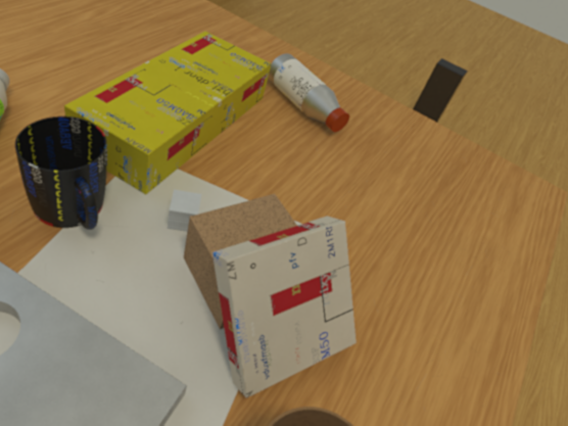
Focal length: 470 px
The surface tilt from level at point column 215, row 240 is 0 degrees.
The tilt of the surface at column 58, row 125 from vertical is 0 degrees.
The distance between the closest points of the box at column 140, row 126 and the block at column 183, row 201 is 3cm.
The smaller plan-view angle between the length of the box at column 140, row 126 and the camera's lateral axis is 62 degrees.
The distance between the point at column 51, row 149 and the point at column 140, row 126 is 8cm.
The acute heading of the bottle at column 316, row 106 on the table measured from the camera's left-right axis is 53 degrees.
